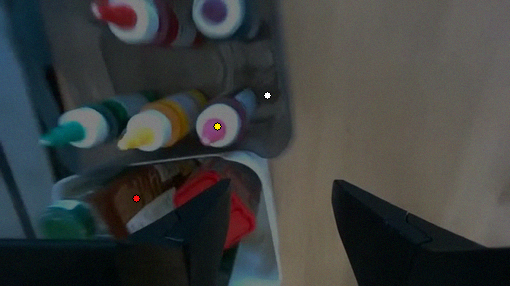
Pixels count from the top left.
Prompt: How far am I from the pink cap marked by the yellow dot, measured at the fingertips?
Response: 7.2 cm

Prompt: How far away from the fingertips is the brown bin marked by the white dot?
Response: 16.1 cm

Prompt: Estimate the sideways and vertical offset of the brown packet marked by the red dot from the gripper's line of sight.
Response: left by 10.8 cm, down by 5.5 cm

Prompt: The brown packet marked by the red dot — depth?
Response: 20.7 cm

